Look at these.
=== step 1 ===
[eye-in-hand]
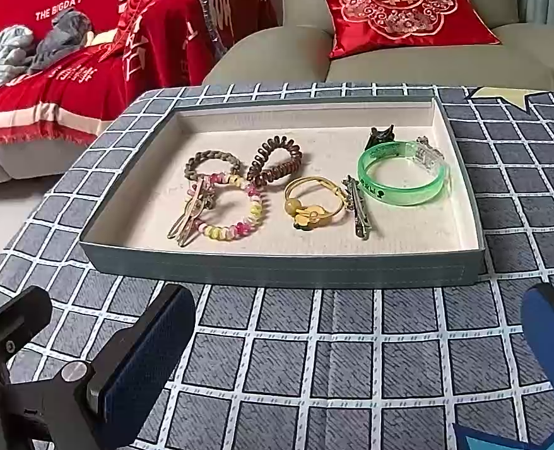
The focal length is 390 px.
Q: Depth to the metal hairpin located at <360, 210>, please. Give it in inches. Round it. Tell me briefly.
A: Maybe 11 in.
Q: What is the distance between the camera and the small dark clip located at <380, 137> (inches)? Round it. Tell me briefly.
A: Maybe 13 in.
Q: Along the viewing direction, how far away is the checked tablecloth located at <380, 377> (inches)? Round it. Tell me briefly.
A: Estimated at 8 in.
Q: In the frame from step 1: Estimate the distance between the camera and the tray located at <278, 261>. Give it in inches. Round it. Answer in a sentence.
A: I'd estimate 9 in.
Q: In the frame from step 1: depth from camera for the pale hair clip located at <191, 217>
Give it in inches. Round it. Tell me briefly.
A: Close to 12 in.
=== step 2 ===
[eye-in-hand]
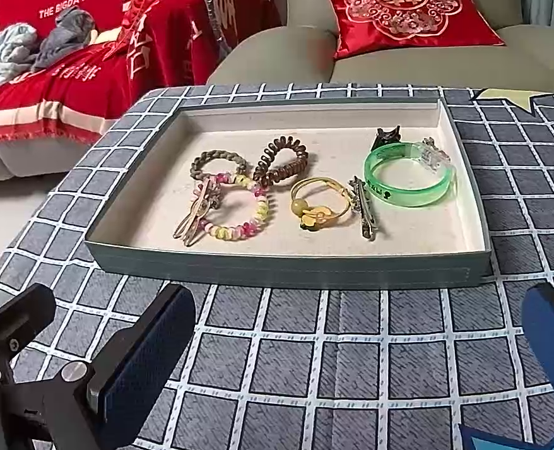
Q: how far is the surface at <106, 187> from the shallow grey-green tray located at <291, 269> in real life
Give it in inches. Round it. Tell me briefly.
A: Around 10 in, point to point.
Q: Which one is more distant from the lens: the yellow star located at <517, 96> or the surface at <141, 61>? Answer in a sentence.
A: It's the surface at <141, 61>.
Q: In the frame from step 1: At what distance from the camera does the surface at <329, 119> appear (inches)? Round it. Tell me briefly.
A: Depth: 15 in.
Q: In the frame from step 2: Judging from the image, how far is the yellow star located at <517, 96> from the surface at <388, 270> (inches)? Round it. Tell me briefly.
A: Around 14 in.
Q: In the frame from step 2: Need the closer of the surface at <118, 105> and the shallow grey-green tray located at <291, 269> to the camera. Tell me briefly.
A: Looks like the shallow grey-green tray located at <291, 269>.
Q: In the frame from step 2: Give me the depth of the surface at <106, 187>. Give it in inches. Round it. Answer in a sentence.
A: It's about 15 in away.
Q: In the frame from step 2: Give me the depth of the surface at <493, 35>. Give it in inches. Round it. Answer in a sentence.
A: Its depth is about 30 in.
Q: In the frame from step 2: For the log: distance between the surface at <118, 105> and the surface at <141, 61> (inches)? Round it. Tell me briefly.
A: Estimated: 7 in.
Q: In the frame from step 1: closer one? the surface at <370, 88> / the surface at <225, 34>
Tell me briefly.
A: the surface at <370, 88>
